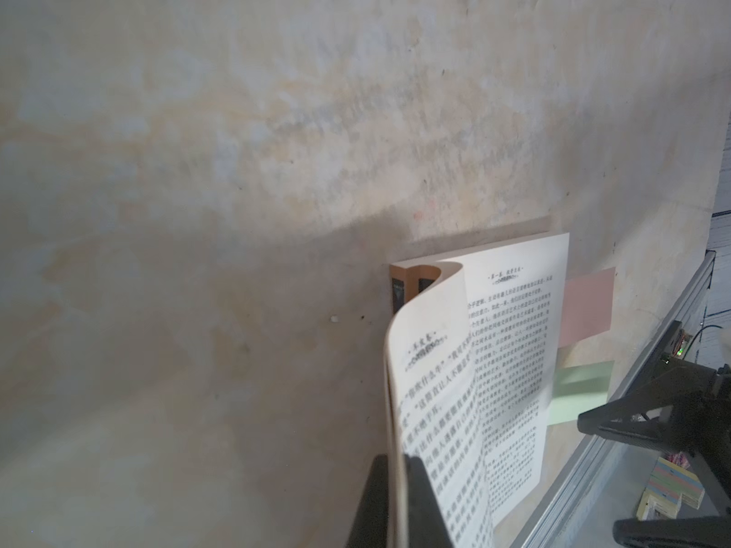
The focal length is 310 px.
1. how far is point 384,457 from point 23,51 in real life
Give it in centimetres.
12.9
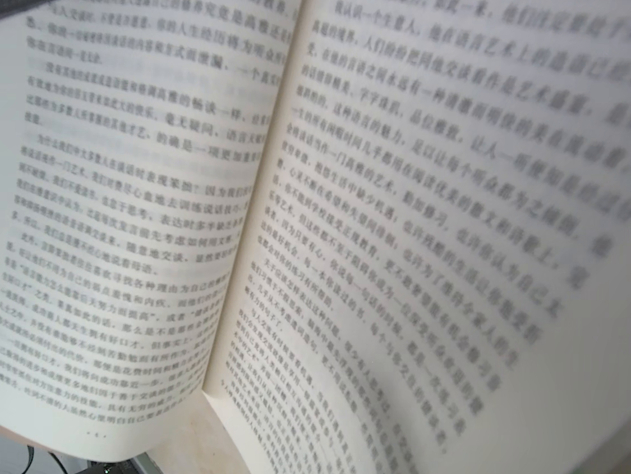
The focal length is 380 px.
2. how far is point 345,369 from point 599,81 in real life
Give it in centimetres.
9.5
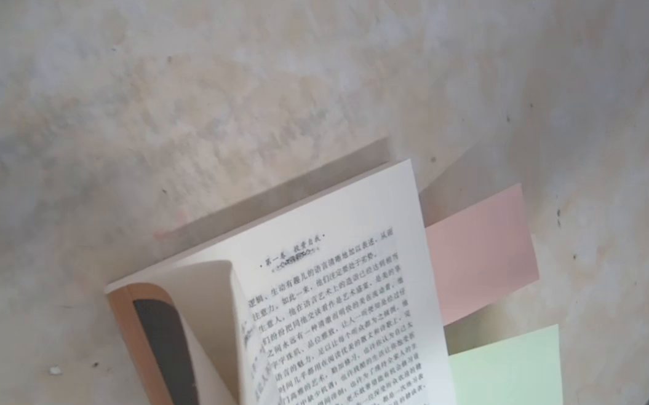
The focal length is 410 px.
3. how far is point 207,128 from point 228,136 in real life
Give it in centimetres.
0.9
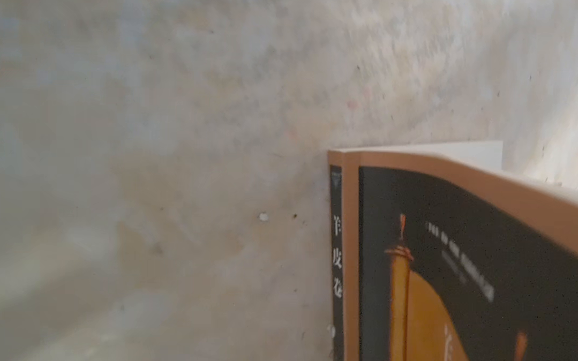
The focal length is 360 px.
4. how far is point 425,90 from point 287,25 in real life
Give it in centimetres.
8.9
